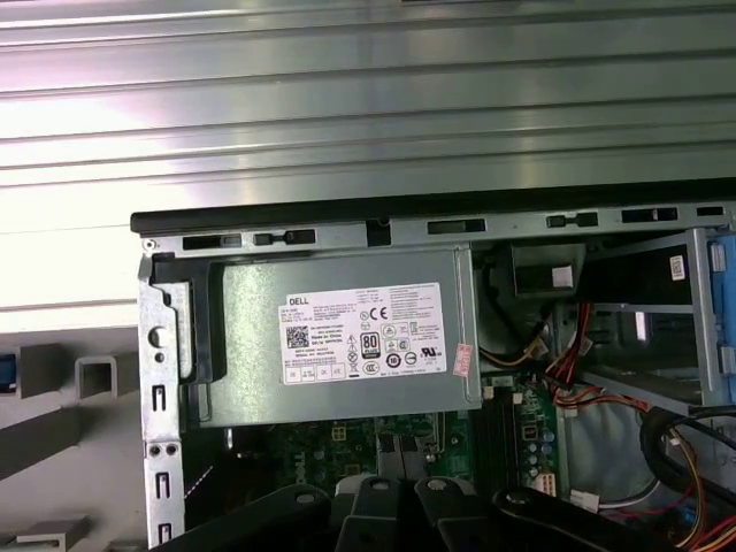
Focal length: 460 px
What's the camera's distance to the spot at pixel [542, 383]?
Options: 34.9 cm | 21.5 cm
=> 34.9 cm
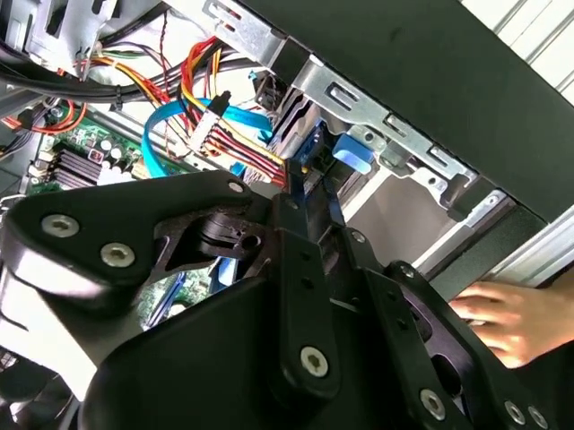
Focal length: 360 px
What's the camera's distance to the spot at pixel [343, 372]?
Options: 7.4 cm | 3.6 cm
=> 7.4 cm
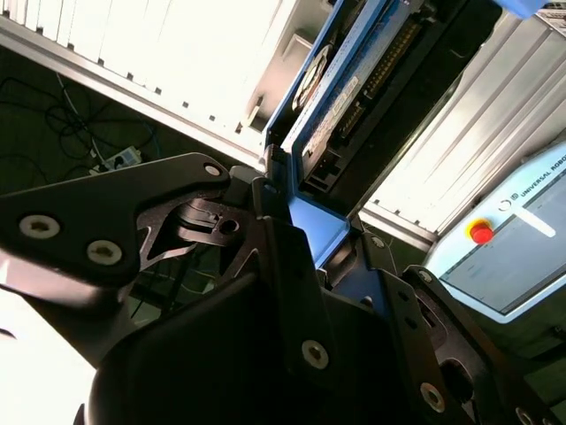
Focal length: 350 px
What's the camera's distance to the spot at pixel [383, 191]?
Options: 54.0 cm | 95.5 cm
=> 54.0 cm
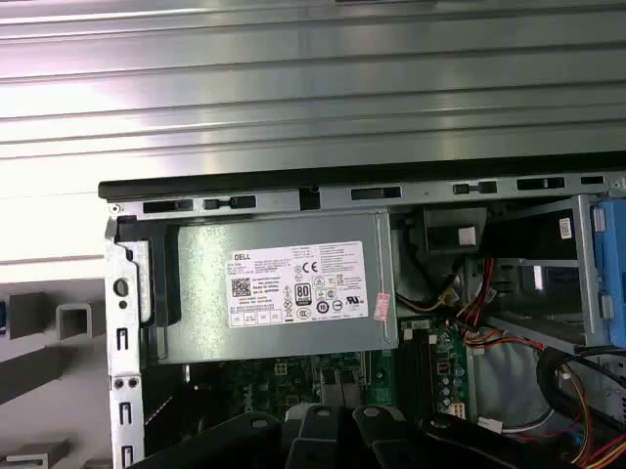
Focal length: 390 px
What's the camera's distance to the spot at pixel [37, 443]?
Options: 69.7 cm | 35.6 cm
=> 35.6 cm
